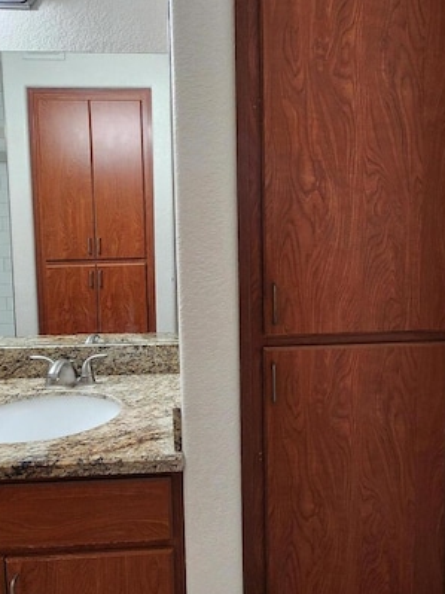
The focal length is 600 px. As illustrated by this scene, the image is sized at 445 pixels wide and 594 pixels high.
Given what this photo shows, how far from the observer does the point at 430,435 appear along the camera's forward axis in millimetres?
1631

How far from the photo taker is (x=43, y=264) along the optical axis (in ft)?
6.29

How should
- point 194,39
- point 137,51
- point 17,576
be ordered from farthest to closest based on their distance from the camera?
point 137,51 → point 17,576 → point 194,39

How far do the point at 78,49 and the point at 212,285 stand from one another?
3.12ft

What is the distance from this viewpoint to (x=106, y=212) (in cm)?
187

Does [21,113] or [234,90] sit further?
[21,113]

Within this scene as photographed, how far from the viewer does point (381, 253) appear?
154cm

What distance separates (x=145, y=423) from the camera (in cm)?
158

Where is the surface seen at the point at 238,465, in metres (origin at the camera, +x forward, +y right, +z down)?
(1.41, 0.04, 0.39)

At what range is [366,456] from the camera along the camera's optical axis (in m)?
1.63

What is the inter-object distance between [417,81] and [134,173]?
873 mm

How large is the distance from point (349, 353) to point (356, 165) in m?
0.50

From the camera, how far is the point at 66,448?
1.45 meters

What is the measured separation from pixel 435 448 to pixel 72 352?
1.13 meters

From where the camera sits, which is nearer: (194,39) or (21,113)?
(194,39)

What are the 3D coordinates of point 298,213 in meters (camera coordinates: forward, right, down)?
(1.53, 0.20, -0.22)

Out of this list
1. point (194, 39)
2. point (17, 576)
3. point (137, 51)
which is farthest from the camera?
point (137, 51)

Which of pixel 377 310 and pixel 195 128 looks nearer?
pixel 195 128

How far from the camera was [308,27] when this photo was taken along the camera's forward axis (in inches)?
56.9

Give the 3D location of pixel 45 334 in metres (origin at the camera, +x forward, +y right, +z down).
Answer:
(1.96, -0.55, 0.11)

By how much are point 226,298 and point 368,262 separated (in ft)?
1.44

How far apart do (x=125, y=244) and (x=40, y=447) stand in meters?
0.68

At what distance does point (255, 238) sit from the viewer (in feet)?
5.05
